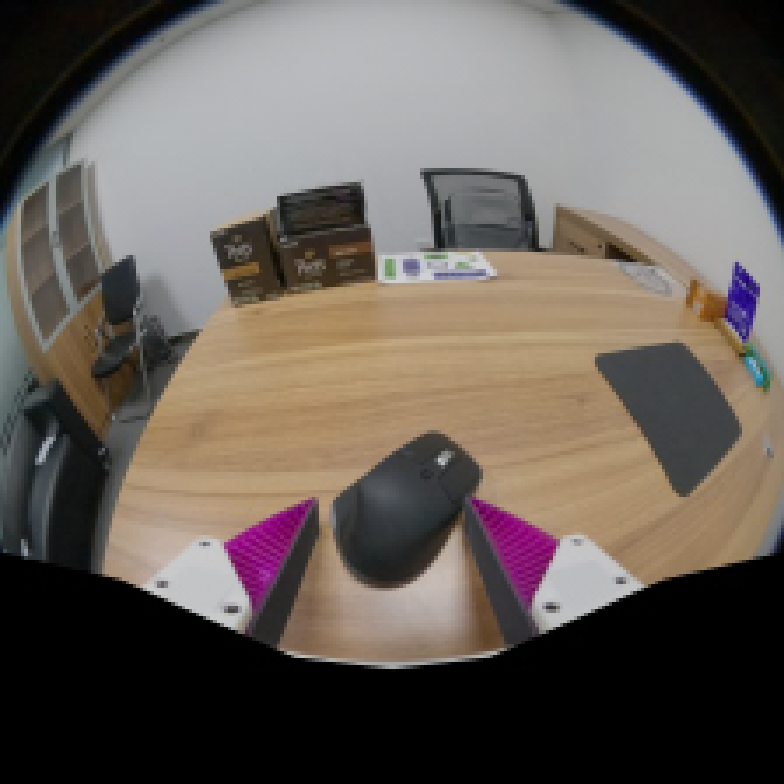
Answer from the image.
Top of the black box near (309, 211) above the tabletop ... 155 millimeters
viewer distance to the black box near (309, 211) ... 394 millimeters
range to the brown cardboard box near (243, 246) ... 396 millimeters
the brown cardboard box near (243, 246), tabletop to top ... 140 millimeters
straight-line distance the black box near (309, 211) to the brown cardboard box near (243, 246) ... 116 millimeters
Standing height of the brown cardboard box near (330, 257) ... 91 millimeters
